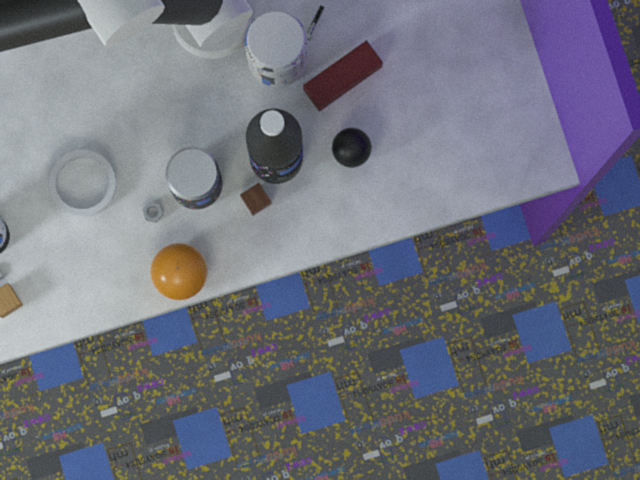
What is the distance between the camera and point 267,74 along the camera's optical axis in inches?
121.10

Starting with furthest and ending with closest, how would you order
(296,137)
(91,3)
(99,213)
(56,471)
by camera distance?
(56,471)
(99,213)
(296,137)
(91,3)

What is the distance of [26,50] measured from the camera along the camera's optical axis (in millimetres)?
3174

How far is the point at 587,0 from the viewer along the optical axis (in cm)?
267.6

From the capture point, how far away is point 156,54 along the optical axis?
3.173m

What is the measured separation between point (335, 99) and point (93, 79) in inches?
13.63

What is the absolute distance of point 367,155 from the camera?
311.6 cm

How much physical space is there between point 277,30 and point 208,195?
9.62 inches

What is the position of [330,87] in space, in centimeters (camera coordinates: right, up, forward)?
(1.5, 21.4, 312.5)

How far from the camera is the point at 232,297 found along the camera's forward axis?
151.65 inches

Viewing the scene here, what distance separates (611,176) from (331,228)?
2.910 feet

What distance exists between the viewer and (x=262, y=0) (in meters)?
3.182

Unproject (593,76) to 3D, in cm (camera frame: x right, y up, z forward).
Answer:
(34.3, 20.5, 279.1)

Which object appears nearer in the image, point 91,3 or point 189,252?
point 91,3

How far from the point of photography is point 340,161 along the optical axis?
3.117 metres

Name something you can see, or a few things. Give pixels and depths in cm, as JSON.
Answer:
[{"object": "cube", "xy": [255, 199], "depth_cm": 311.7}]

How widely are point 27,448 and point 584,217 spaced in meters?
1.042

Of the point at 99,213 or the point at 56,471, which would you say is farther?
the point at 56,471
